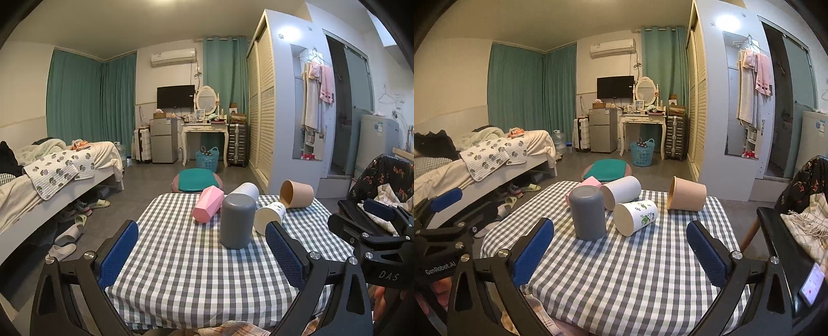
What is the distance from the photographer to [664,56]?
86.48 inches

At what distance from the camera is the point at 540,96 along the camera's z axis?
3.17 metres

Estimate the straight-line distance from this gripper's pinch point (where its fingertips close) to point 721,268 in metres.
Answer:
0.09

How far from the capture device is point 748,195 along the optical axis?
3.994ft

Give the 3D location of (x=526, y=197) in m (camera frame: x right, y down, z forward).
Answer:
(-0.957, 0.236, 1.407)

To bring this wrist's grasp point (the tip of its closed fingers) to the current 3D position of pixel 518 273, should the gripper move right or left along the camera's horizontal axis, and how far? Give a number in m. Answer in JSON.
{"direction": "left", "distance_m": 0.052}

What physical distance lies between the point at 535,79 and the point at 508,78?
790 millimetres

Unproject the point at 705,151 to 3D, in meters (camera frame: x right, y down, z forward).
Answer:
(0.726, -0.196, 1.232)

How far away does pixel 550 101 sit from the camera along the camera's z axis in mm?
3292

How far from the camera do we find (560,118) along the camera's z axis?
338.1 cm

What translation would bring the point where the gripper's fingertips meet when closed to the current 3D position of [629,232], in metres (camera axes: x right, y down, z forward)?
(0.017, 0.080, 0.174)

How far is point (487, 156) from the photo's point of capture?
0.95 m

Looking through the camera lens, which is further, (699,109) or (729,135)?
(699,109)

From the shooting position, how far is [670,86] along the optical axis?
2.39 m

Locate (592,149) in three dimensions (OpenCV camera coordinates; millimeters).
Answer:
(-539, -462, 2919)

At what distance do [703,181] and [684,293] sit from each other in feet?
4.39

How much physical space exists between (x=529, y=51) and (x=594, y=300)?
425.0 centimetres

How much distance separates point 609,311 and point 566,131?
3.67 m

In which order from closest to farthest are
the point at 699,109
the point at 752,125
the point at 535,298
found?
the point at 535,298 → the point at 752,125 → the point at 699,109

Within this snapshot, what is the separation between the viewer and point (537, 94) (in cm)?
306.4

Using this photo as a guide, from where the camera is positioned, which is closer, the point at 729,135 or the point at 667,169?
the point at 729,135

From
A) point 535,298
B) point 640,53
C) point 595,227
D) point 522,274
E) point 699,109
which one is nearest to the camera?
point 522,274

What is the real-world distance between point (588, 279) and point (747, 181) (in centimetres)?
158.6

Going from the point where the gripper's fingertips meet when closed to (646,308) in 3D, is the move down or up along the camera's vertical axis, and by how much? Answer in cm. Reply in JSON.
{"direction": "down", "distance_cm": 15.4}

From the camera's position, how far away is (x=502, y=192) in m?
1.32

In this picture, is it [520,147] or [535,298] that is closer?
[535,298]

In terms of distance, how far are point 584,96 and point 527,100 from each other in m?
1.32
